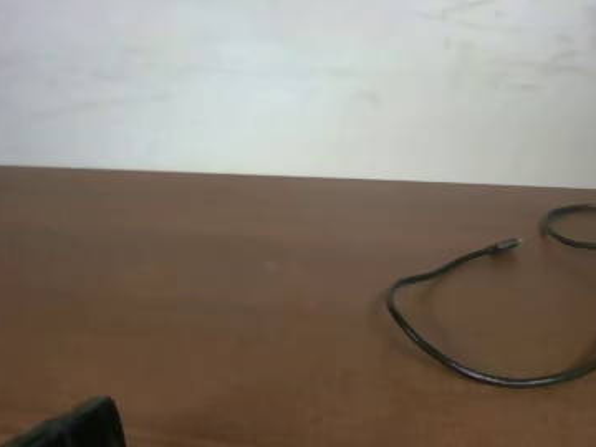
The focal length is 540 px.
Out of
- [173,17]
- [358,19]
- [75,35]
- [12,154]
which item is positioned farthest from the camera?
[12,154]

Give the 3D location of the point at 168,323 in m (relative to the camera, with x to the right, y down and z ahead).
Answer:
(-0.095, 0.076, 0.422)

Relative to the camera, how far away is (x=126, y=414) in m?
0.343

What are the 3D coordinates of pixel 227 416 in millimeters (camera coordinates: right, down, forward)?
(-41, 116, 330)

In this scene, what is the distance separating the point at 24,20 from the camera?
0.655 meters

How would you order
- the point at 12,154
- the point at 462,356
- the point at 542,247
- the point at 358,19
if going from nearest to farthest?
the point at 462,356, the point at 542,247, the point at 358,19, the point at 12,154

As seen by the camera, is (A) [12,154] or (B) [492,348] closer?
(B) [492,348]

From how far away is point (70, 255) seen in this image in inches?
20.86

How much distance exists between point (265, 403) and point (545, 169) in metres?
0.414

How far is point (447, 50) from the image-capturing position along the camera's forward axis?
541 mm

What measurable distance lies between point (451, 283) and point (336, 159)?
0.251 metres

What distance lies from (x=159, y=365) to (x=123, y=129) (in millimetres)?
388

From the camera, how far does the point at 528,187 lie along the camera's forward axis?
579mm

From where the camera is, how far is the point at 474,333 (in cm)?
37.2

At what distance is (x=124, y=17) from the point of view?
0.621m

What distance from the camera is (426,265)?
458mm

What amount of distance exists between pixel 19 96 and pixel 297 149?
1.122 feet

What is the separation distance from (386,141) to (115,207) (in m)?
0.305

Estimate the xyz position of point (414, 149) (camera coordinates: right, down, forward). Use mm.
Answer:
(133, -84, 600)

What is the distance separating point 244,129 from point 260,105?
0.037m

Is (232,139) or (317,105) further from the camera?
(232,139)

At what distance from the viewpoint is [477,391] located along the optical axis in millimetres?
322
